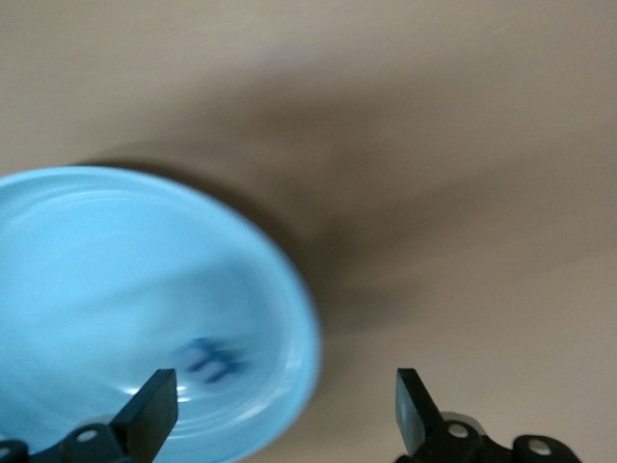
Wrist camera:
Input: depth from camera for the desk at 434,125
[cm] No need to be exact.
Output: It's 17 centimetres away.
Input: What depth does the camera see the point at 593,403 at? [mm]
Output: Roughly 260 millimetres from the viewpoint.
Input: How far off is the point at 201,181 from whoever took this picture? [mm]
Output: The camera is 179 millimetres from the point at 201,181.
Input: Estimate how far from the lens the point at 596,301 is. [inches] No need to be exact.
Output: Looks like 9 inches.
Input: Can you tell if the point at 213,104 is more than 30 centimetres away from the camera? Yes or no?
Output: no
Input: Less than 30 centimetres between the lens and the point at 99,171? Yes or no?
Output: yes
